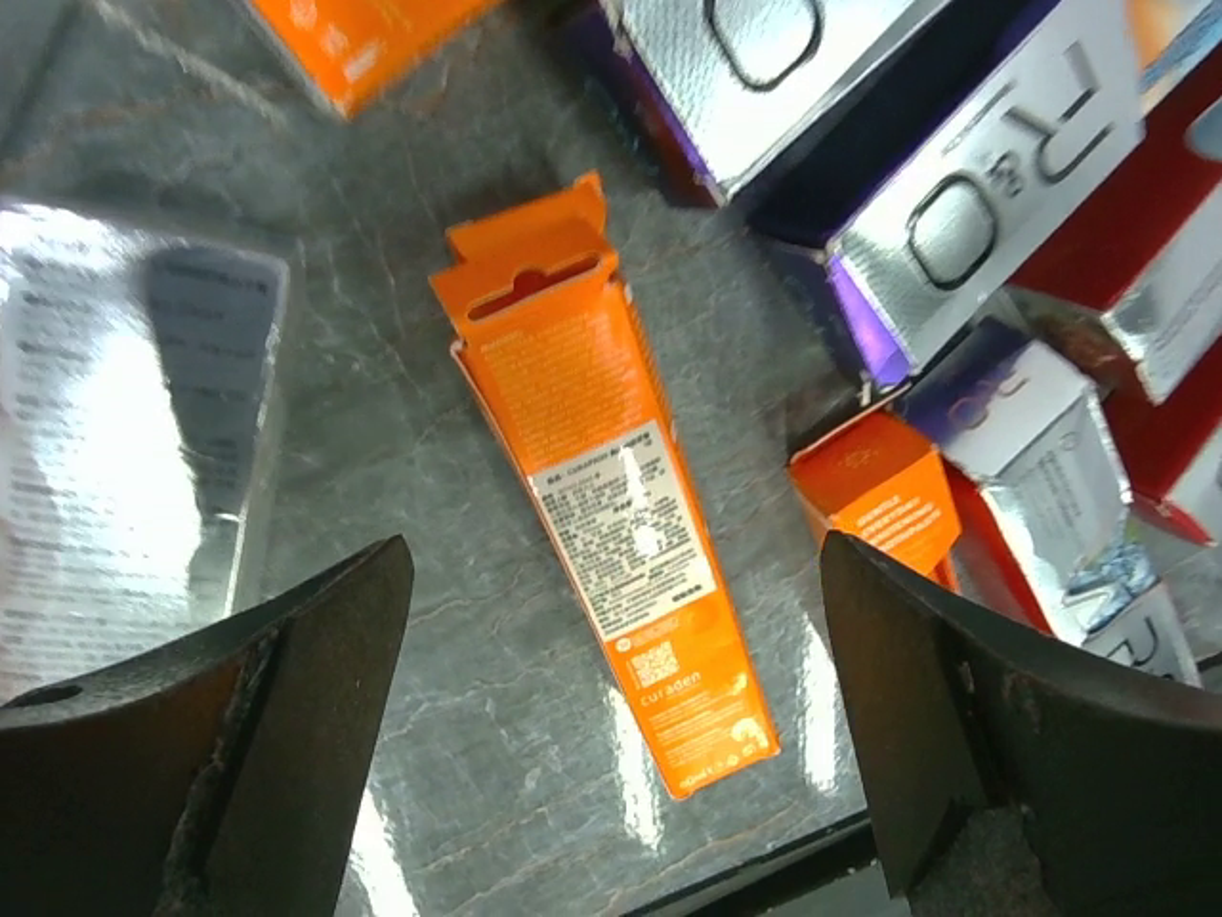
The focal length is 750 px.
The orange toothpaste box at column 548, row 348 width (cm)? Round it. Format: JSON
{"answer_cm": 4}
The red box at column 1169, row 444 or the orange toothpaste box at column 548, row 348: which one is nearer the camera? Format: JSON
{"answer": "orange toothpaste box"}
